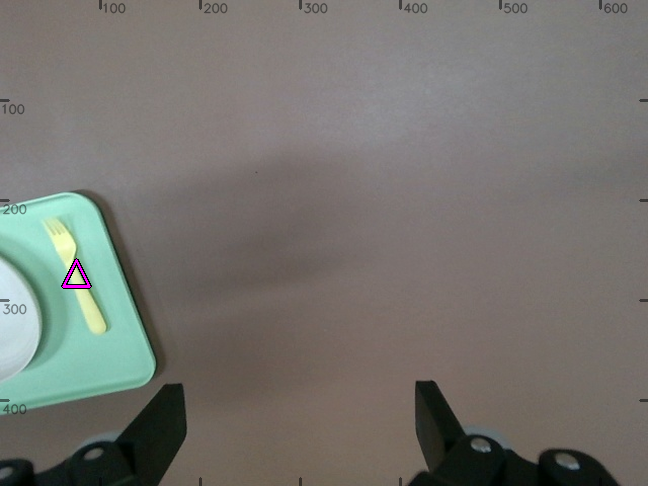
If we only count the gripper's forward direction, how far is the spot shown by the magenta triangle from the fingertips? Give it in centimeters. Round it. 32 cm.
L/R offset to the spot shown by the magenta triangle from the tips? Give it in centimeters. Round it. 30 cm left.
